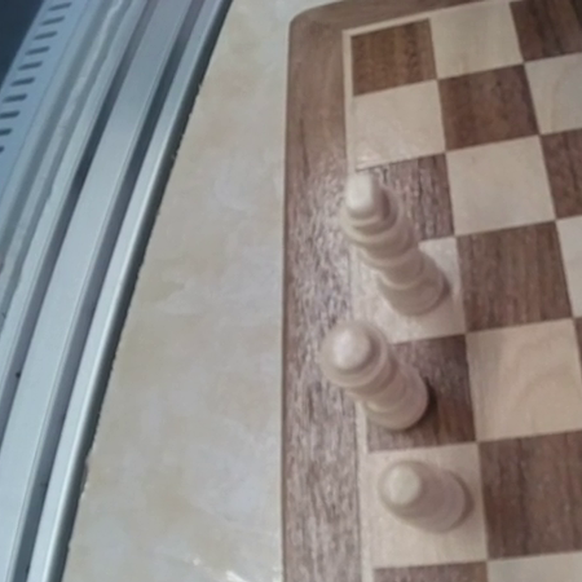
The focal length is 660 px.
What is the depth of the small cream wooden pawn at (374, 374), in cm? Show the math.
Real span ≈ 1.3 cm
Edge pixels: (352, 397), (395, 354)
Apparent span = √((395 − 352)² + (397 − 354)²) = 61 px
Depth = focal length × real span / apparent span = 660 × 1.3 / 61 = 14.1 cm
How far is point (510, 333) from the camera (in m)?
0.179
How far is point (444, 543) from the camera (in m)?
0.163
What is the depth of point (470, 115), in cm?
20.8
